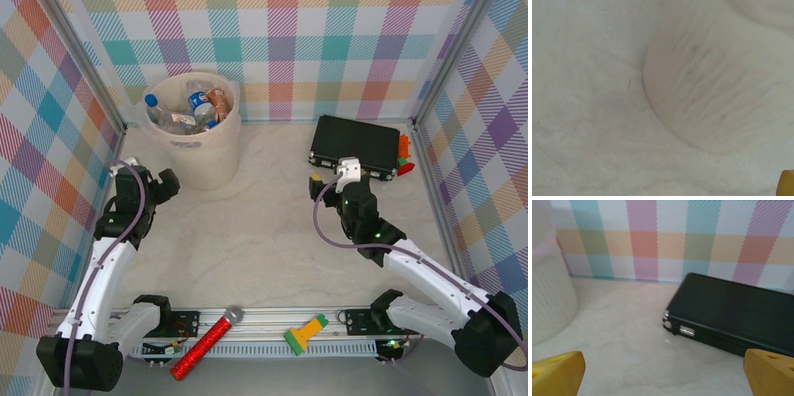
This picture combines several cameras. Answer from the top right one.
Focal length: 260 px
Is the separation between the bin near (713, 92) and the tool tip below 30 cm?
A. Yes
B. No
A
